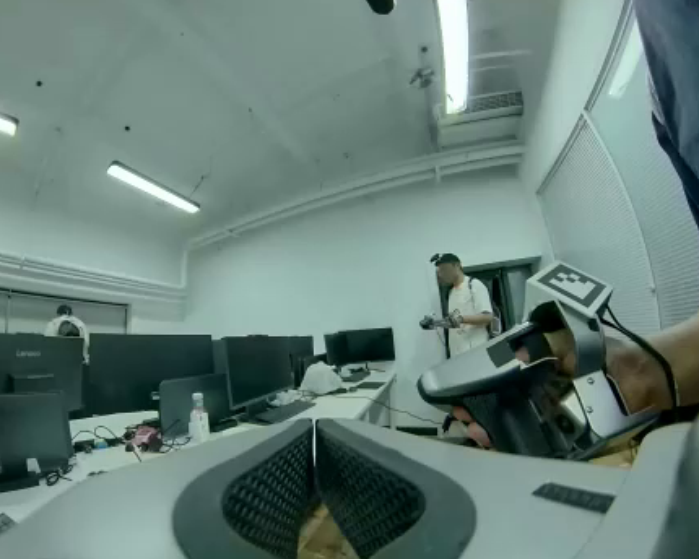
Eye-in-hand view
Going straight from the surface at (124,184) to the surface at (472,192) covers 4.32m.
Going straight from the surface at (390,311) to the surface at (270,272) covers 1.67m.
Going straight from the surface at (164,96) to the surface at (431,85) covers 2.54m.
